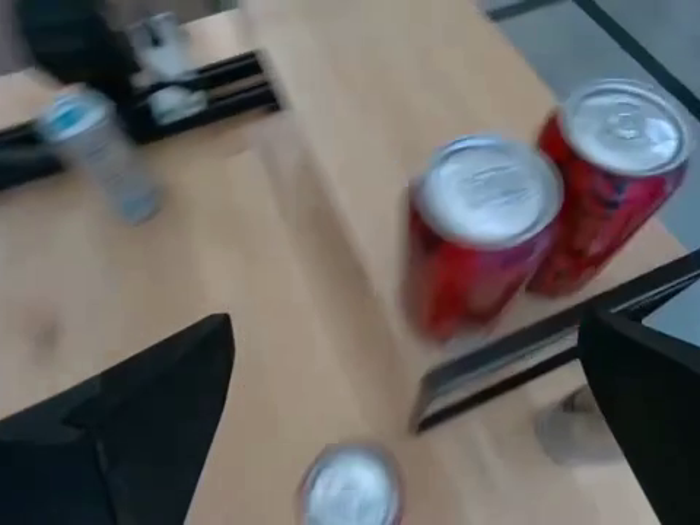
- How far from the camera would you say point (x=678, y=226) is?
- 53.9 inches
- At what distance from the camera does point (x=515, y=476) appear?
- 14.9 inches
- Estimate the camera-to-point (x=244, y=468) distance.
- 15.5 inches
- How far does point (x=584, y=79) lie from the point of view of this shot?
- 65.1 inches
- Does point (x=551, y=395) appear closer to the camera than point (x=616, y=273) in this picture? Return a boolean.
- False
